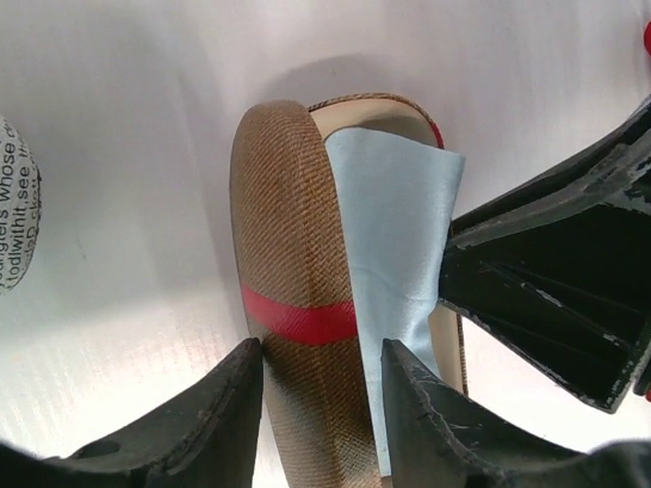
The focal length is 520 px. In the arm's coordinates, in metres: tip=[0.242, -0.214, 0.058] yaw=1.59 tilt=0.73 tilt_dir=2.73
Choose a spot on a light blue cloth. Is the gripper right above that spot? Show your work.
Light blue cloth: at (396, 173)
Spot straight below the gripper: (321, 350)
Offset right in the picture ≈ 0.035 m
Offset up in the picture ≈ 0.050 m
Picture right, in the arm's axes = (cos(yaw), sin(yaw)) = (cos(1.59), sin(1.59)) = (-0.019, 1.000)
Picture up, in the arm's axes = (-sin(yaw), cos(yaw)) = (-1.000, -0.019)
Move = offset right × picture right + offset up × picture up = 0.035 × (-0.019, 1.000) + 0.050 × (-1.000, -0.019) = (-0.051, 0.034) m
Target = tip + move = (0.242, -0.214) + (-0.051, 0.034) = (0.191, -0.180) m
Length of the move = √((-0.051)² + 0.034²) = 0.061 m
Lined up (within 0.02 m)? 0.061 ≥ 0.02, so no
